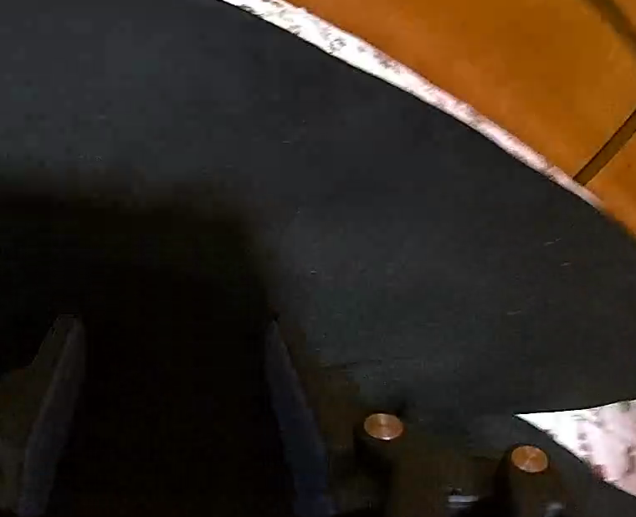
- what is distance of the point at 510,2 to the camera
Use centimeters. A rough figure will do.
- 36 centimeters.
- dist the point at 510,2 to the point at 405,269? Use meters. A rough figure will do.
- 0.29 meters.
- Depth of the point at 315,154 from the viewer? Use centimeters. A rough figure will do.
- 20 centimeters.
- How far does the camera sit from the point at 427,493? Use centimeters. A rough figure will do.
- 7 centimeters.
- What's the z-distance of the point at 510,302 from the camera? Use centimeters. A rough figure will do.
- 23 centimeters.
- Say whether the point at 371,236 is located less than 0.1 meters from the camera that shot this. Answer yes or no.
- No.
